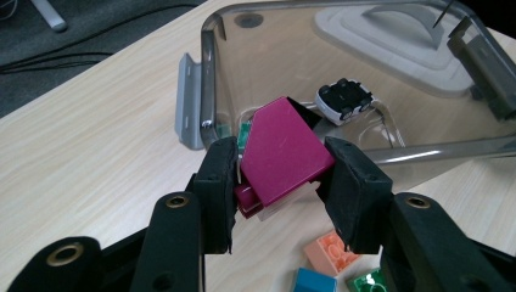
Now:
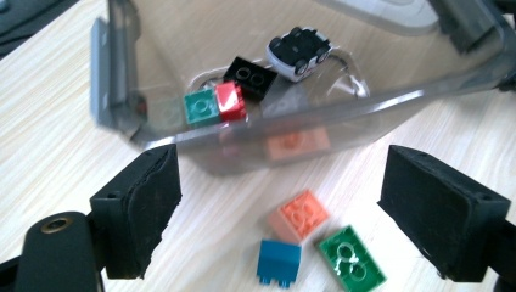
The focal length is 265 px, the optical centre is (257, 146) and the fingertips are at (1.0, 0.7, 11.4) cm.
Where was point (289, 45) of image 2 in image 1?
[336, 93]
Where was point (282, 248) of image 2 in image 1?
[318, 278]
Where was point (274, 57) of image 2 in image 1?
[323, 102]
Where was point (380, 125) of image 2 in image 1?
[413, 175]
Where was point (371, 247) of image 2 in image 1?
out of view
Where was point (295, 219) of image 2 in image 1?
[331, 252]
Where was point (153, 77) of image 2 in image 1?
[221, 104]
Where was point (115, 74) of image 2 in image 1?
[204, 100]
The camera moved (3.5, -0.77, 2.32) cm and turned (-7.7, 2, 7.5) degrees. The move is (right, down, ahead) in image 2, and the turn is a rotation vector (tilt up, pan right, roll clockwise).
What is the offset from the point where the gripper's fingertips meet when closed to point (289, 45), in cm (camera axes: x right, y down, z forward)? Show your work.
In image 1: (336, 93)
Lens distortion: small
With the camera's turn undone = (336, 93) rotated by (7.7, -2, -7.5) degrees = (319, 46)
Disparity in x = 319 − 289 = 30 px
Pixels from centre = 319 − 257 = 62 px
Depth = (focal length × move right − pixels from centre × move ahead) ÷ disparity = (265 × 3.5 − 62 × 2.32) ÷ 30 = (927.5 − 143.84) ÷ 30 = 783.66 ÷ 30 = 26.1 cm
Right of the camera = (x − centre x) × depth ÷ focal length = (289 − 257) × 26.1 ÷ 265 = 3.2 cm
Down from the camera = (y − centre y) × depth ÷ focal length = (45 − 146) × 26.1 ÷ 265 = -9.9 cm
From the fingertips = (right, down, depth) − fingertips = (3.2, -9.9, 26.1) − (1.0, 0.7, 11.4) = (2.2, -10.6, 14.7) cm
Between the fingers? no
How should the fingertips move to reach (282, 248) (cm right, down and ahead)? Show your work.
In image 1: (318, 278)
Lens distortion: small
With the camera's turn undone = (318, 278) rotated by (7.7, -2, -7.5) degrees = (319, 228)
Disparity in x = 319 − 282 = 37 px
Pixels from centre = 319 − 257 = 62 px
Depth = (focal length × move right − pixels from centre × move ahead) ÷ disparity = (265 × 3.5 − 62 × 2.32) ÷ 37 = (927.5 − 143.84) ÷ 37 = 783.66 ÷ 37 = 21.2 cm
Right of the camera = (x − centre x) × depth ÷ focal length = (282 − 257) × 21.2 ÷ 265 = 2.0 cm
Down from the camera = (y − centre y) × depth ÷ focal length = (248 − 146) × 21.2 ÷ 265 = 8.2 cm
From the fingertips = (right, down, depth) − fingertips = (2.0, 8.2, 21.2) − (1.0, 0.7, 11.4) = (1.0, 7.5, 9.8) cm
Between the fingers? no
